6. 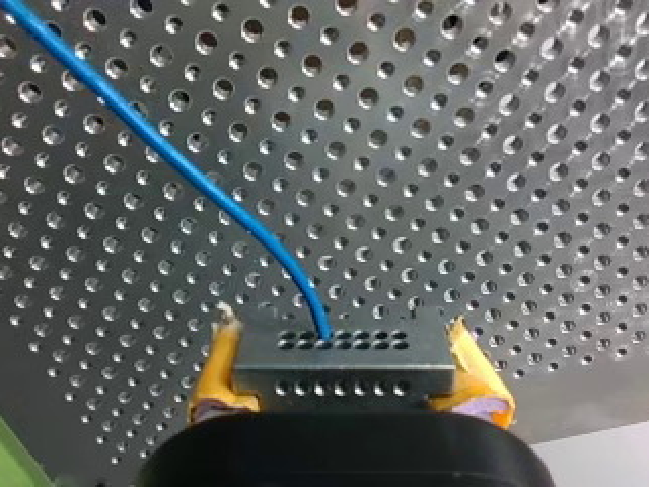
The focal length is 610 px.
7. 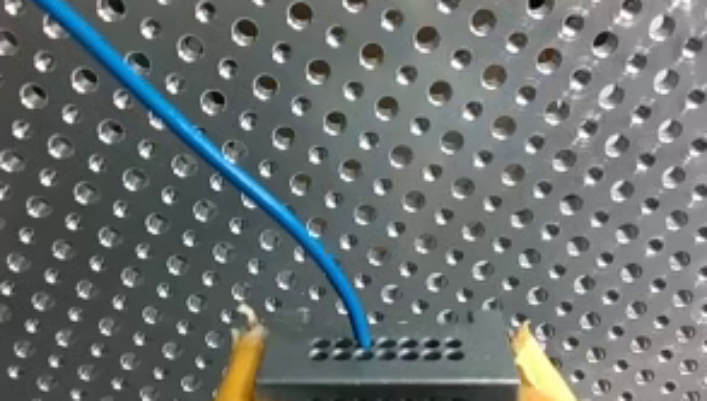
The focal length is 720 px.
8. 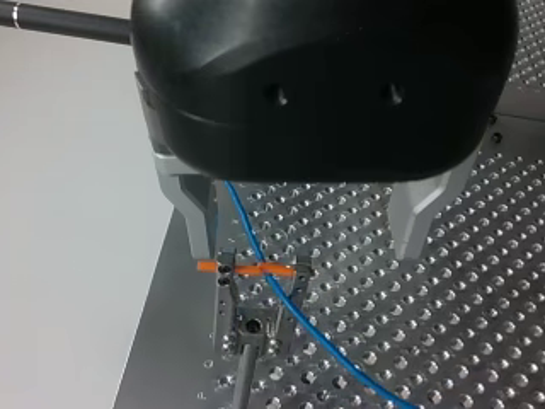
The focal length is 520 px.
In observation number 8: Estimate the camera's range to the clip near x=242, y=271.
About 17.8 cm.
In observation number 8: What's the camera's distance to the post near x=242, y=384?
23.7 cm from the camera.
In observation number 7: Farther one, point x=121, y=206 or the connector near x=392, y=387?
That's point x=121, y=206.
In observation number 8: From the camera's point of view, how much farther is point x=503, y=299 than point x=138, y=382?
7.5 cm farther.
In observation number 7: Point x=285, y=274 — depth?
Approximately 30.8 cm.
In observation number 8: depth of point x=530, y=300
38.5 cm from the camera.
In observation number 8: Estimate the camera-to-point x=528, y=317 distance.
37.4 cm or so.
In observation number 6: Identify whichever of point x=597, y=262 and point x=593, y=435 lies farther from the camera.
Point x=593, y=435, I'd say.
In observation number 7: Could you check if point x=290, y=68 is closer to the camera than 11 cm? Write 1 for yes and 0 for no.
0
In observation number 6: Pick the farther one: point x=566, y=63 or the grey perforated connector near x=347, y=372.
Point x=566, y=63 is the farther one.
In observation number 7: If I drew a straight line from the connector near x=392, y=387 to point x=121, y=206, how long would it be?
Estimated: 20.8 cm.
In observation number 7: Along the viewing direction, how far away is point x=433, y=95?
Estimated at 27.3 cm.
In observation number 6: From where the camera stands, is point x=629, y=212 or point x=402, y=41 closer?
I'd say point x=402, y=41.
